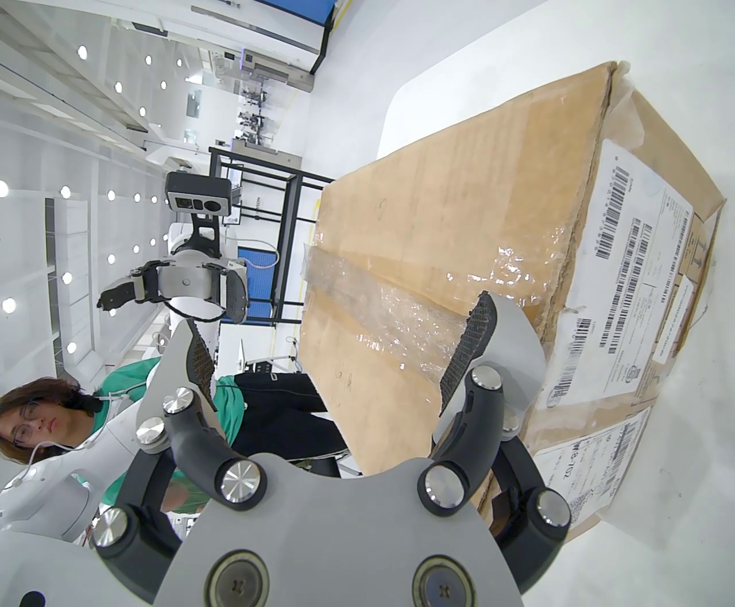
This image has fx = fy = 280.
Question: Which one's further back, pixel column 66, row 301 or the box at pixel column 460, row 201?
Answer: pixel column 66, row 301

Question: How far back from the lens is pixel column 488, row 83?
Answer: around 0.317 m

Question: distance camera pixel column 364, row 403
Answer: around 0.220 m

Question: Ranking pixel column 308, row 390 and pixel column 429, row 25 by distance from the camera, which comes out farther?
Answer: pixel column 429, row 25

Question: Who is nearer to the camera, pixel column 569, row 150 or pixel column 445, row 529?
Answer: pixel column 445, row 529

